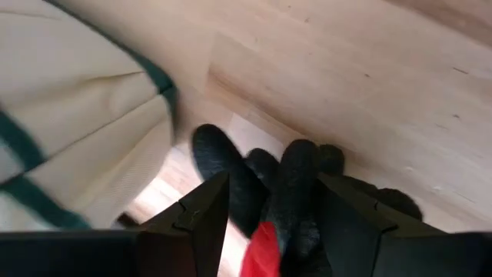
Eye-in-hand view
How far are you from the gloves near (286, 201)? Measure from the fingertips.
11 mm
